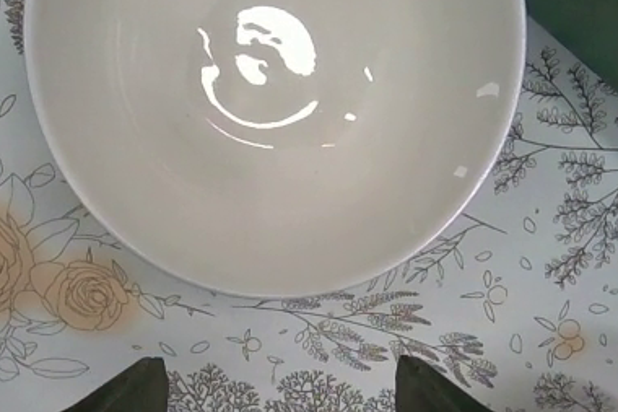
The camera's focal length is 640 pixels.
Q1. i'm wondering: would 210 mm forward take the fingertips past the white bowl located at [275, 74]?
A1. yes

Q2. Is the white bowl located at [275, 74] within 26 mm of the axis the gripper points along?
A2. yes

